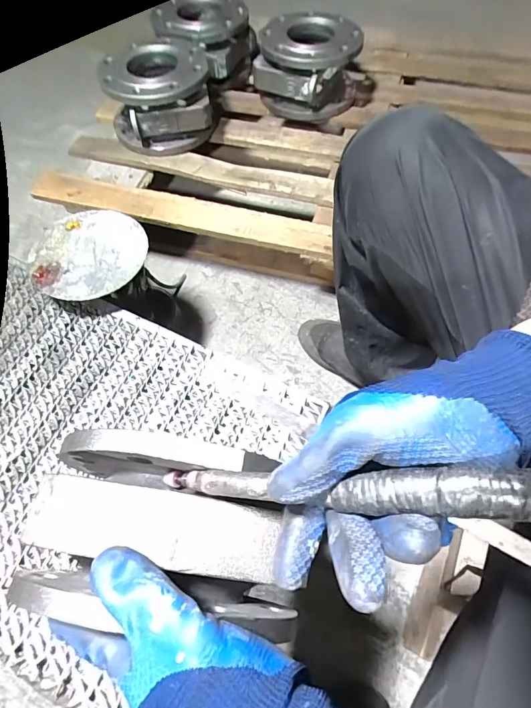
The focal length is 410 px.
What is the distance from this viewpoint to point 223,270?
0.870m

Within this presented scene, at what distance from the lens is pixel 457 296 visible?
373 mm

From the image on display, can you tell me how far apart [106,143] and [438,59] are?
2.736ft

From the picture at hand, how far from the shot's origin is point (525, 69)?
0.945 m

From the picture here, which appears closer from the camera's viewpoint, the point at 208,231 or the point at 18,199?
the point at 208,231

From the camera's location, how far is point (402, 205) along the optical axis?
38.2 cm

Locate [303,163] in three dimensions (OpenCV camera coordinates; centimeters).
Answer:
(9.1, -45.8, 98.4)

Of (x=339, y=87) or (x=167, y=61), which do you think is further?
(x=339, y=87)

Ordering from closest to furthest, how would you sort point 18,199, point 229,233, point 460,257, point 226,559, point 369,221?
1. point 226,559
2. point 460,257
3. point 369,221
4. point 229,233
5. point 18,199

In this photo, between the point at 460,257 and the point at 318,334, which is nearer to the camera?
the point at 460,257

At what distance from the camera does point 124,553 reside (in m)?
0.243

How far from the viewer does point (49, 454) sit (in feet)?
1.630

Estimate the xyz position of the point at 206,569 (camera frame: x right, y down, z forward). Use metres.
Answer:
(-0.037, 0.136, 0.257)

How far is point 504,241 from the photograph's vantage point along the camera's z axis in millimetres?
342

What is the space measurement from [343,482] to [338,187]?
31.9 centimetres

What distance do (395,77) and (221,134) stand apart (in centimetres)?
47.9

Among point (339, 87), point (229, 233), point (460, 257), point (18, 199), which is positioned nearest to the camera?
point (460, 257)

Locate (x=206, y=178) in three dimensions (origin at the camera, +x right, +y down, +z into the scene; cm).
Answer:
(-11.6, -34.4, 80.1)

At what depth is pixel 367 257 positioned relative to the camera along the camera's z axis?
0.424 meters

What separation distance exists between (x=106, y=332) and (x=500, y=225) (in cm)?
48.6

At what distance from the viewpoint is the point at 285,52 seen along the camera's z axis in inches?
30.85

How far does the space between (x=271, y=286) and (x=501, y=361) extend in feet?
2.249

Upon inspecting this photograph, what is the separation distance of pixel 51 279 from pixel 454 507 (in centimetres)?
56.2
